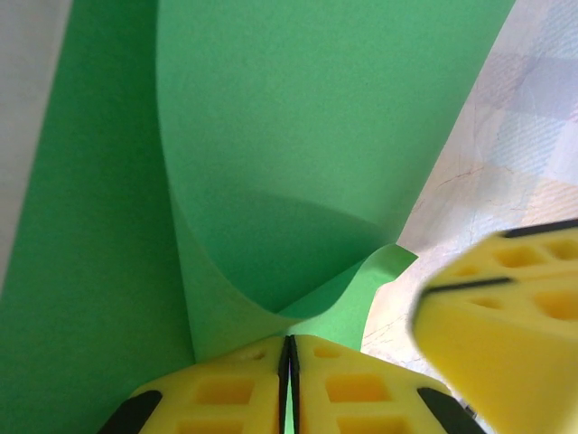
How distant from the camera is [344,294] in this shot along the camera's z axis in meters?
0.100

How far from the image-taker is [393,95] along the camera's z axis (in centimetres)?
8.3

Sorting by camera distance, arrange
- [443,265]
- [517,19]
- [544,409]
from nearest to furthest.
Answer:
1. [544,409]
2. [517,19]
3. [443,265]

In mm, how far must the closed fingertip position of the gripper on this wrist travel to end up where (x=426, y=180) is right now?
70

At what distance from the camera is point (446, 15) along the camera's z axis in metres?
0.084

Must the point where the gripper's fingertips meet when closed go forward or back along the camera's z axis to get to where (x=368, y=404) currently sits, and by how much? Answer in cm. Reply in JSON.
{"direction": "back", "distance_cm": 3.5}

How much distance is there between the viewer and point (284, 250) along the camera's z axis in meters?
0.079

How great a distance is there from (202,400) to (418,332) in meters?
0.054

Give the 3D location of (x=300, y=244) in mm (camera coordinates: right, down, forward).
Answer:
(4, 6, 82)

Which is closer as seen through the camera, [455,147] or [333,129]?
[333,129]

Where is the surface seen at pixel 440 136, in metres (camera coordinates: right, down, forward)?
(0.048, -0.025, 0.108)

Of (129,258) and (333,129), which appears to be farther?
(333,129)

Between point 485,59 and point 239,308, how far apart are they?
103mm

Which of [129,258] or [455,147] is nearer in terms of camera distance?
[129,258]

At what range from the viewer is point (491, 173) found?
15.7cm

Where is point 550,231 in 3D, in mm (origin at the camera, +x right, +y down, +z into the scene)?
(76, 4, 100)

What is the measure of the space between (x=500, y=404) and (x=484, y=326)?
1.7 centimetres

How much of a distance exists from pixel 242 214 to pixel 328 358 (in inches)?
1.40

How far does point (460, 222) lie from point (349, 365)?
10.8 centimetres

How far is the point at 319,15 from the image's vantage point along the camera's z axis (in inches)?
2.37

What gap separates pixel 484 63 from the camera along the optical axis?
112mm

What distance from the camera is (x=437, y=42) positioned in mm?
86

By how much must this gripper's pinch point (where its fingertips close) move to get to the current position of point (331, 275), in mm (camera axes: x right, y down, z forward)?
(12, -20, 3)

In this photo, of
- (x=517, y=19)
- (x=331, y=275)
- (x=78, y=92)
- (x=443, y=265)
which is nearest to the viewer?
(x=78, y=92)

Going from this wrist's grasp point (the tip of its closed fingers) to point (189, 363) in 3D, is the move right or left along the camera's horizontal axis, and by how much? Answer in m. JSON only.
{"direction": "left", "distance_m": 0.020}

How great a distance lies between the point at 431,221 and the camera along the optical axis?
13.1 cm
